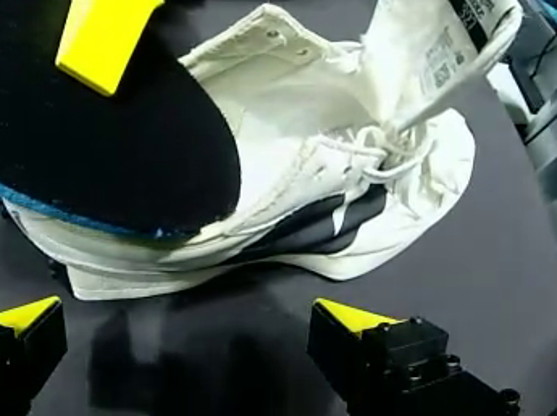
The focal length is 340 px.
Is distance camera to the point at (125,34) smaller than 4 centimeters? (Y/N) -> N
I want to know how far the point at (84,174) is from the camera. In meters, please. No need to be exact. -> 0.07 meters
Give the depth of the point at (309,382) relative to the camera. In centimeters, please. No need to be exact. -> 18 centimeters
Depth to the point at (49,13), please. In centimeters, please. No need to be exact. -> 7 centimeters
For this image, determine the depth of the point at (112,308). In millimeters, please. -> 171 millimeters
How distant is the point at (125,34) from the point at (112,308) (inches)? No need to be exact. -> 6 inches
